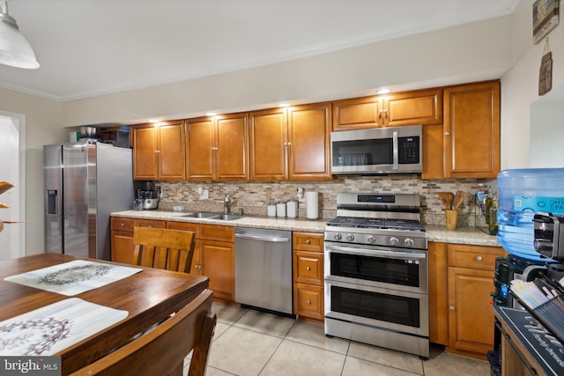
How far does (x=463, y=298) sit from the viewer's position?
1919 mm

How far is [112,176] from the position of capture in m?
3.42

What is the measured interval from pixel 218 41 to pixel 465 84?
215cm

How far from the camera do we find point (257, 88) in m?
2.69

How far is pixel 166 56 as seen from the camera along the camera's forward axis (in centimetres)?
255

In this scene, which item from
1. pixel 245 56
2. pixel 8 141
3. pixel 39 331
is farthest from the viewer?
pixel 8 141

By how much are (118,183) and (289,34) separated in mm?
2920

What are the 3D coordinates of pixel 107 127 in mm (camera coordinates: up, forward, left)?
(902, 3830, 2583)

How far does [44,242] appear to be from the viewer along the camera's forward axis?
11.6 ft

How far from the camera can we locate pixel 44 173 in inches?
139

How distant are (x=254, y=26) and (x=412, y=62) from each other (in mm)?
1326

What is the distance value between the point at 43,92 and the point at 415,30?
460cm

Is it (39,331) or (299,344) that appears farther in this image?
(299,344)

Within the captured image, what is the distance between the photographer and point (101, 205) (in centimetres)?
329

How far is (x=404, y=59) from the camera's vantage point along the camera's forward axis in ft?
7.06

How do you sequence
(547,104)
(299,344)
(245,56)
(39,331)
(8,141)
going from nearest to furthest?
(39,331) < (547,104) < (299,344) < (245,56) < (8,141)

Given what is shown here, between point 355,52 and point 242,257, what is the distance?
2.22 meters

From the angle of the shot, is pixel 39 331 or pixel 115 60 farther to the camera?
pixel 115 60

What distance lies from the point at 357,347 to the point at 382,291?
19.9 inches

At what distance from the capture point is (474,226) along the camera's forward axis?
7.77ft

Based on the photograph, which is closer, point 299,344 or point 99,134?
point 299,344

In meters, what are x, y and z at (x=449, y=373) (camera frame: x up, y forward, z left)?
(-1.30, 1.80, -1.17)

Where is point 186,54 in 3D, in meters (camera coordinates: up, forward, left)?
(1.30, 2.51, 0.93)
